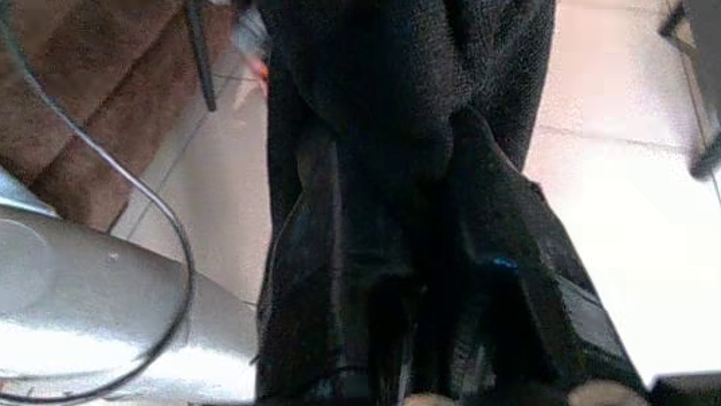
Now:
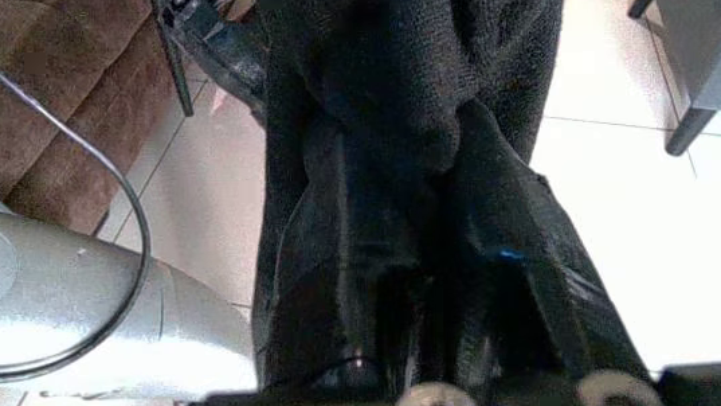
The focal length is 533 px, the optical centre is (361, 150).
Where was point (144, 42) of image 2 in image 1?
[172, 35]
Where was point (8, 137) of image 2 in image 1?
[37, 126]
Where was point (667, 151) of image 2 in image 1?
[692, 174]
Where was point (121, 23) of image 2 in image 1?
[151, 17]
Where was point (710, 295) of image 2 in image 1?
out of view
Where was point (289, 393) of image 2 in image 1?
on the gripper
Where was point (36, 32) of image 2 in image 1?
[69, 23]
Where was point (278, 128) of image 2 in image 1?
on the gripper
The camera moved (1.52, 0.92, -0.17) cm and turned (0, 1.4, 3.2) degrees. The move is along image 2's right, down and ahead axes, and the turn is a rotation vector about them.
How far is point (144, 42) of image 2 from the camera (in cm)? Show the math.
In image 1: (172, 35)
Lens distortion: small
Corrected for the turn = (172, 35) rotated by (0, -1.4, -3.2) degrees = (151, 45)
Shift in x = 151 - 144 = 7 px, too small to triangulate
Depth ≈ 101.7 cm
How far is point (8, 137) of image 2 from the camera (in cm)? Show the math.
In image 1: (37, 126)
Lens distortion: small
Corrected for the turn = (37, 126) rotated by (0, -1.4, -3.2) degrees = (18, 144)
Shift in x = 18 - 8 = 10 px
Pixels from centre = 18 - 361 = -343 px
Depth = (focal length · move right - pixels from centre · move ahead) / shift = (533 · 1.52 - (-343) · (-0.17)) / 10 = (810.16 - 58.31) / 10 = 751.85 / 10 = 75.2 cm
